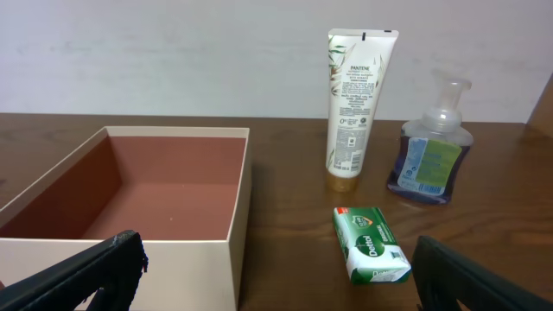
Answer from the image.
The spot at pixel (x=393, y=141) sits 0.535 meters from the camera.
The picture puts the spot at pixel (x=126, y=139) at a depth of 0.368 meters.
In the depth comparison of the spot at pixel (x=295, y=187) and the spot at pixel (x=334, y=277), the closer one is the spot at pixel (x=334, y=277).
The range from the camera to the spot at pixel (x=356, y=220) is 0.309 meters.
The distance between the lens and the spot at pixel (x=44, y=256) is 0.201 meters.
